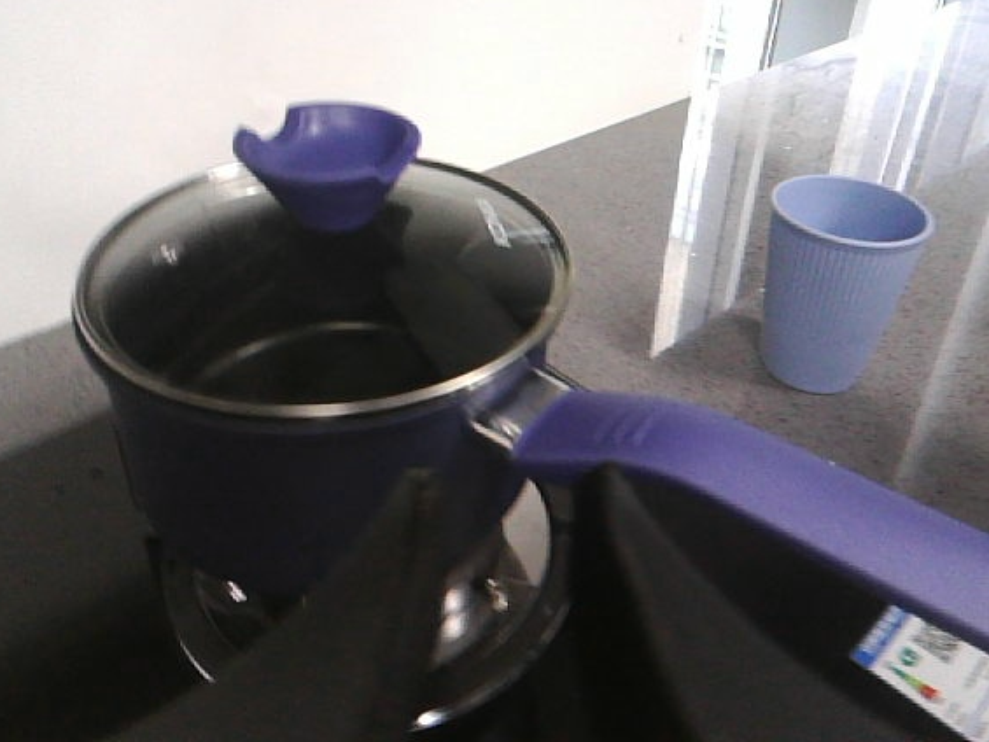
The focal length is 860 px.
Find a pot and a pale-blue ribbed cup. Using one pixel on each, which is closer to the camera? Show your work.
Pot: pixel (258, 268), depth ≈ 29.3 cm
Pale-blue ribbed cup: pixel (825, 238), depth ≈ 43.8 cm
Depths: 29.3 < 43.8
Answer: pot
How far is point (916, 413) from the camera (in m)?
0.488
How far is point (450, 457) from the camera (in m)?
0.267
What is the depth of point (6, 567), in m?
0.380
